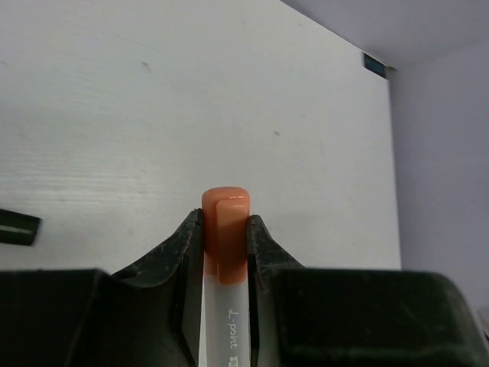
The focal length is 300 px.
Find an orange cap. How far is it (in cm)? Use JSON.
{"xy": [225, 204], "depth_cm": 14.0}
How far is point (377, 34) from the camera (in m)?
0.561
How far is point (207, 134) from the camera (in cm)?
35.9
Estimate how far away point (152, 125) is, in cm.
31.6
